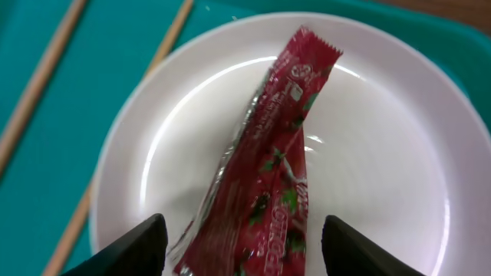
Question: How far must the arm move sideways so the gripper is aligned with the white round plate at <383, 176>?
Answer: Right: 3 inches

Question: With respect to the gripper, is the crumpled red wrapper at <268, 169> located on the left or on the right?
Answer: Right

